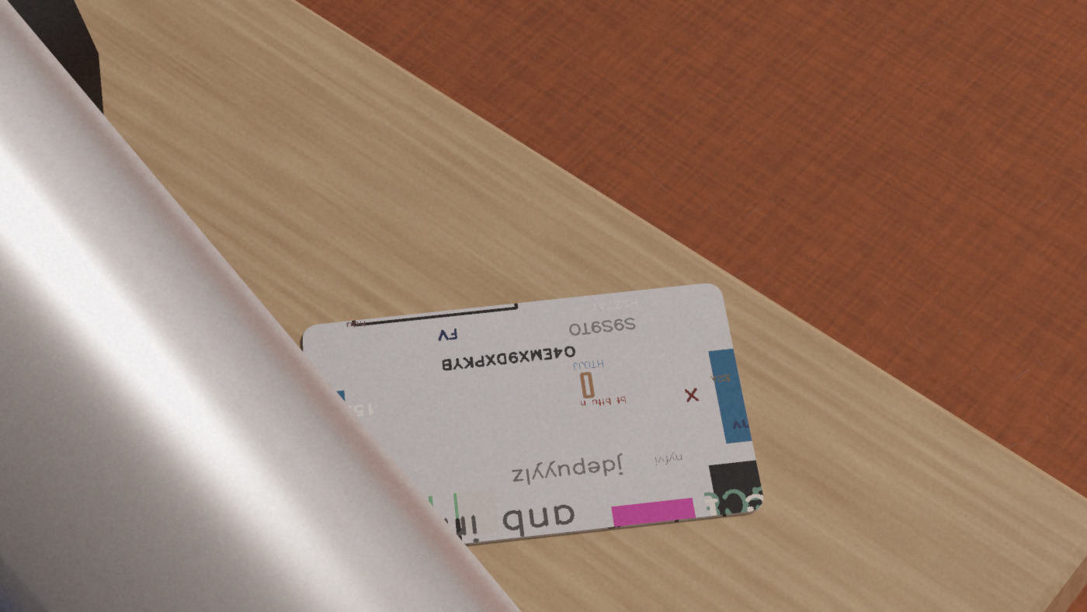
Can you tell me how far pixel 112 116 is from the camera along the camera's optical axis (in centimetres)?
45.0

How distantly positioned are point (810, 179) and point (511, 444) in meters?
1.159

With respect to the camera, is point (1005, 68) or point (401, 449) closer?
point (401, 449)

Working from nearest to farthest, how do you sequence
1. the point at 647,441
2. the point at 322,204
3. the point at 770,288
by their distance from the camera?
the point at 647,441 → the point at 322,204 → the point at 770,288

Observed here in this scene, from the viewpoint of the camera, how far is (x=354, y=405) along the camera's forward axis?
1.327ft

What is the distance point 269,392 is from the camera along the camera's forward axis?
176 millimetres

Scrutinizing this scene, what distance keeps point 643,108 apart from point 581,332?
1176mm

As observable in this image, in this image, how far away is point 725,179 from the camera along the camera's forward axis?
1.534 m

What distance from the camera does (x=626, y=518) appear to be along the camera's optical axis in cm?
38.9

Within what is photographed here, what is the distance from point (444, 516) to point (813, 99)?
1.227m

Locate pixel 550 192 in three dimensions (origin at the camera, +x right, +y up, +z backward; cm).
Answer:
(0.1, 2.4, -43.6)

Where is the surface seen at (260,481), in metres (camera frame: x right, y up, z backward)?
(-0.024, -0.015, -0.170)

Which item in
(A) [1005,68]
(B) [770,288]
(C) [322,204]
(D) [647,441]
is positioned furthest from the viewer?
(A) [1005,68]

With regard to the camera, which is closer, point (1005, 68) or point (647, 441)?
point (647, 441)

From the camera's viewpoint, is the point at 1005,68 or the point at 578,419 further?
the point at 1005,68

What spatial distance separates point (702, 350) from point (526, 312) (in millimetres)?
37

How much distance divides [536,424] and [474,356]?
0.021 m

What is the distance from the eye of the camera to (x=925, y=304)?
4.806ft

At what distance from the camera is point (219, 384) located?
172mm

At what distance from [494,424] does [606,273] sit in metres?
0.043

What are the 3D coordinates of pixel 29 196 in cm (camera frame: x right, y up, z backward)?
(-4.3, 0.9, -16.9)

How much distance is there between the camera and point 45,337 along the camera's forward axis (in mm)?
166

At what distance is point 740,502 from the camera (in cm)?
39.0
